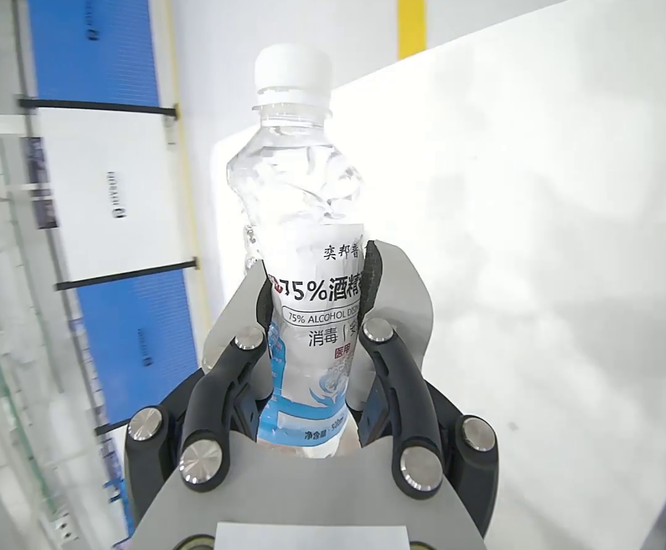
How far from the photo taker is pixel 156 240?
104.58 inches

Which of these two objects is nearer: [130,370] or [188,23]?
[188,23]

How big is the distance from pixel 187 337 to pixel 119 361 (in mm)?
616

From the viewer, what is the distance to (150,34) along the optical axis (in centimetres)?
223.7

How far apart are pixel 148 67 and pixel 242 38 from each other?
1.42m

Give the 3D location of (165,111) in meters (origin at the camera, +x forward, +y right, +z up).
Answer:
(2.449, -1.511, 1.460)

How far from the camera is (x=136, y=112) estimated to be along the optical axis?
7.633ft

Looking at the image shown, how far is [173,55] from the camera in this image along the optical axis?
2316 millimetres

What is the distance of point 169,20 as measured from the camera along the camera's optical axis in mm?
2226

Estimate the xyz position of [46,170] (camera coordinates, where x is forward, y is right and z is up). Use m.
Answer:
(2.021, -2.200, 0.795)

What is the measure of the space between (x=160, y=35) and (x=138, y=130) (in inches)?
34.18

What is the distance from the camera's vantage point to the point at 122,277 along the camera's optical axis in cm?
252.9

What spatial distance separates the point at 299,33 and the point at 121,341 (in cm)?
285.2

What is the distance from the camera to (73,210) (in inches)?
86.40

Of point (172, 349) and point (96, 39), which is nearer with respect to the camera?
point (96, 39)

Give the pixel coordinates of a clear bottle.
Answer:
(295, 191)

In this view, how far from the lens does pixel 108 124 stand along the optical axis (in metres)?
2.21
